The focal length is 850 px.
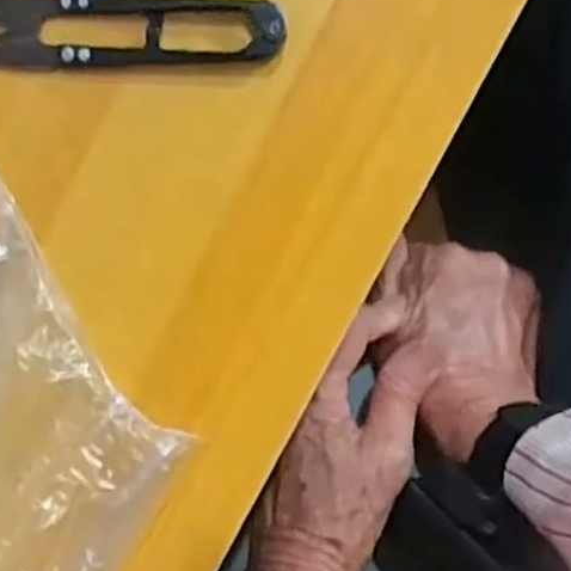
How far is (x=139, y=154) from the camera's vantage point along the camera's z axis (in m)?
0.272

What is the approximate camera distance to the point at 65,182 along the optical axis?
0.270 metres

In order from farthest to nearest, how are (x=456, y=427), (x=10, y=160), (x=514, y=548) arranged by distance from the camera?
(x=456, y=427), (x=514, y=548), (x=10, y=160)

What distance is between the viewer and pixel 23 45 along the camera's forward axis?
266 mm

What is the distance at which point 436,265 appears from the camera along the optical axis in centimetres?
37.4

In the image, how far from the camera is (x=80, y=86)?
10.56 inches

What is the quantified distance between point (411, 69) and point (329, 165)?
0.039 metres

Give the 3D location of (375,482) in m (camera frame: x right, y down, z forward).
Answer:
(0.036, 0.079, 0.337)

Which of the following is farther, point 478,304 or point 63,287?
point 478,304

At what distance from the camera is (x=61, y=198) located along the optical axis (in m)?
0.270

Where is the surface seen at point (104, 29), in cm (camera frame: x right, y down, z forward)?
(-5.5, -7.8, 26.7)

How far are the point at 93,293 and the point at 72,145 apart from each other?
0.046 meters

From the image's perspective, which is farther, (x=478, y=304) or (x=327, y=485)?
(x=478, y=304)

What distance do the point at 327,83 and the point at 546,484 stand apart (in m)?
0.160

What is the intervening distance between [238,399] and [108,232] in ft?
0.223

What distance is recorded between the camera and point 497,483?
0.324 meters

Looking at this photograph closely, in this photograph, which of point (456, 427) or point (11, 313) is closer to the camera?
point (11, 313)

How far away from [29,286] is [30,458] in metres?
0.056

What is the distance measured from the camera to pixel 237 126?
0.272m

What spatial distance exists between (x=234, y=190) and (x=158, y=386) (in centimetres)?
6.8

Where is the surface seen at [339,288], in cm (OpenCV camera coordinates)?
(1.8, 0.1, 27.9)

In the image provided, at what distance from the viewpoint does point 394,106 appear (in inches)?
10.69

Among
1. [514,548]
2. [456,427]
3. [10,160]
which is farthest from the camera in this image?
[456,427]
